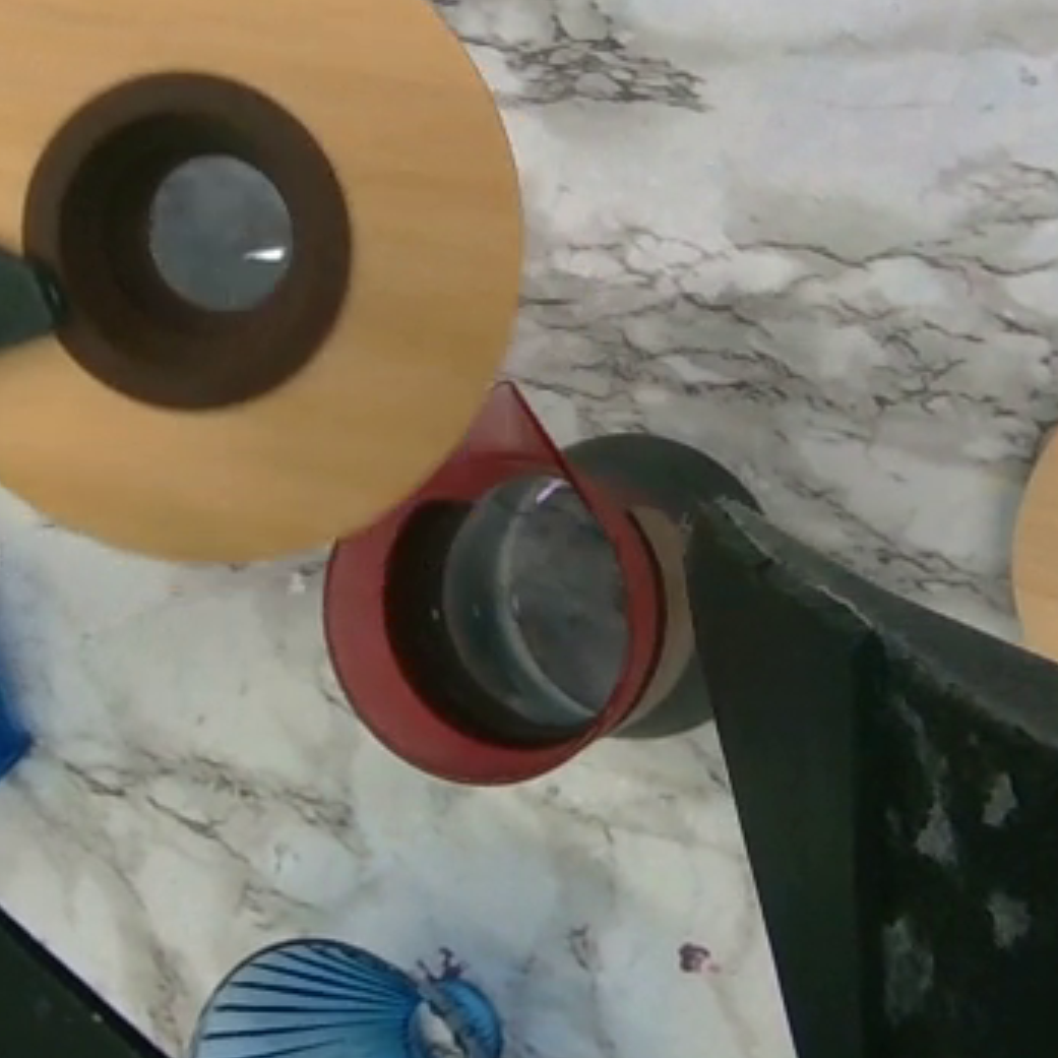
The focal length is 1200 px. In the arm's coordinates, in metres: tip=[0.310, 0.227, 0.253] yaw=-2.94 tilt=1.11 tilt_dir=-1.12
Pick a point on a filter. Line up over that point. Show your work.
Filter: pixel (315, 1019)
Spot straight below the gripper: (612, 550)
Gap right in the picture ≈ -0.118 m
Gap up in the picture ≈ -0.131 m
Picture right, in the arm's axes = (cos(yaw), sin(yaw)) = (cos(-2.94), sin(-2.94)) = (-0.980, -0.200)
Picture up, in the arm's axes = (-sin(yaw), cos(yaw)) = (0.200, -0.980)
Move = gap right · picture right + gap up · picture up = -0.118 · (-0.980, -0.200) + (-0.131) · (0.200, -0.980) = (0.089, 0.152) m
New position = tip + move = (0.310, 0.227) + (0.089, 0.152) = (0.399, 0.379) m
Distance to move = √(0.089² + 0.152²) = 0.176 m
Lined up before the move (within 0.02 m)? 0.176 ≥ 0.02, so no
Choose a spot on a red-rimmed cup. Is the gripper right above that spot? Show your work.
Red-rimmed cup: pixel (510, 611)
Spot straight below the gripper: (612, 550)
Gap right in the picture ≈ -0.069 m
Gap up in the picture ≈ -0.014 m
Picture right, in the arm's axes = (cos(yaw), sin(yaw)) = (cos(-2.94), sin(-2.94)) = (-0.980, -0.200)
Picture up, in the arm's axes = (-sin(yaw), cos(yaw)) = (0.200, -0.980)
Move = gap right · picture right + gap up · picture up = -0.069 · (-0.980, -0.200) + (-0.014) · (0.200, -0.980) = (0.065, 0.028) m
New position = tip + move = (0.310, 0.227) + (0.065, 0.028) = (0.375, 0.255) m
Distance to move = √(0.065² + 0.028²) = 0.071 m
Lined up (within 0.02 m)? 0.071 ≥ 0.02, so no
